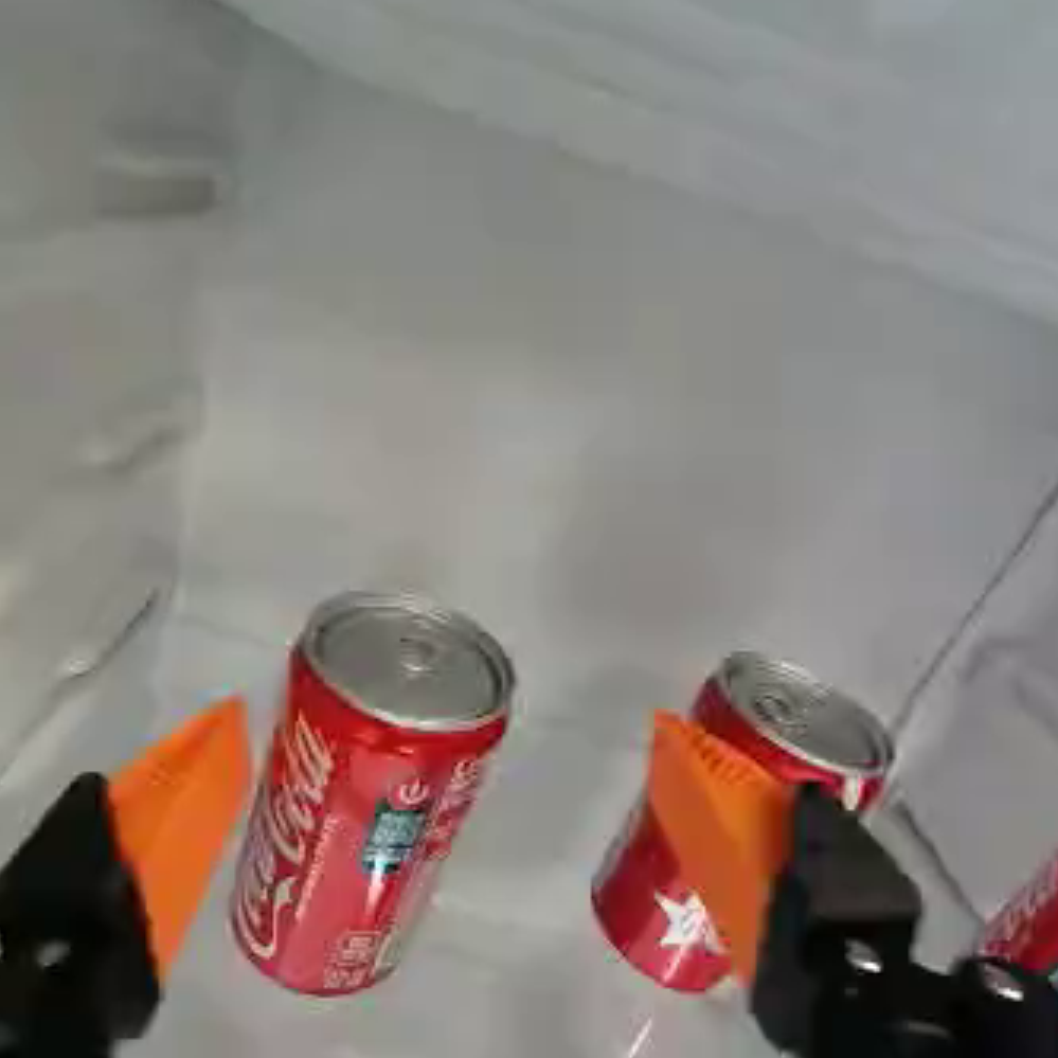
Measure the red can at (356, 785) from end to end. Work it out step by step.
True span ~ 11.2 cm
Edge pixels: (272, 976), (437, 604)
Span in the image = sqrt((437 - 272)**2 + (976 - 604)**2) = 407 px
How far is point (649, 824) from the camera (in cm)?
24.3
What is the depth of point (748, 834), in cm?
14.2
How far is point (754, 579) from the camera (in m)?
0.345
